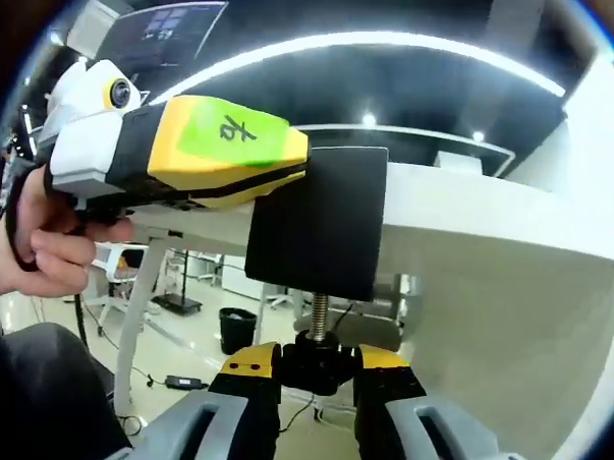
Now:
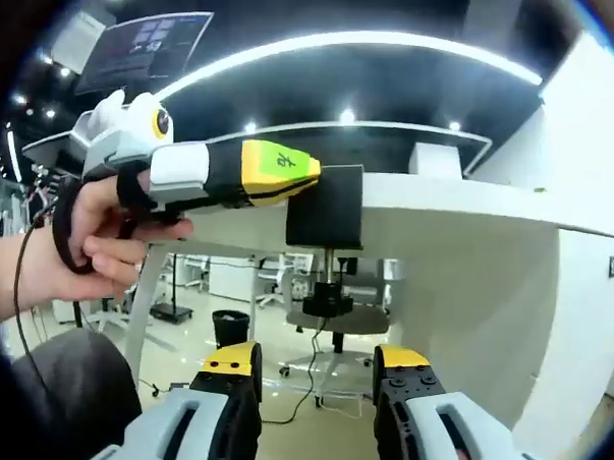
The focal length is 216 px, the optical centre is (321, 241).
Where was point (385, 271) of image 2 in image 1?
[402, 284]
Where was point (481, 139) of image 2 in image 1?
[503, 152]
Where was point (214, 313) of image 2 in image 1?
[221, 311]
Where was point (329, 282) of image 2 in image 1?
[319, 338]
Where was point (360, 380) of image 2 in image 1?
hidden
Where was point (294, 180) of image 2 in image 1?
[252, 167]
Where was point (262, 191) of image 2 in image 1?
[200, 187]
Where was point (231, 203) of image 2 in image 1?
[169, 202]
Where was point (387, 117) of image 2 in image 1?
[407, 123]
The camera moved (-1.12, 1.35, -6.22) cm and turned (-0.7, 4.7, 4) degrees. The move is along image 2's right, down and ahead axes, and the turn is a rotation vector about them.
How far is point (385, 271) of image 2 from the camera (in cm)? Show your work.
In image 1: (402, 284)
Lens distortion: small
Corrected for the turn = (402, 284) rotated by (0.7, -4.7, -4) degrees = (385, 275)
Parallax in y = 275 - 271 = 4 px, too small to triangulate
Depth: about 123.8 cm
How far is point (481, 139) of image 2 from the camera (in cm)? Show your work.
In image 1: (503, 152)
Lens distortion: too large to triangulate
Depth: about 252.1 cm
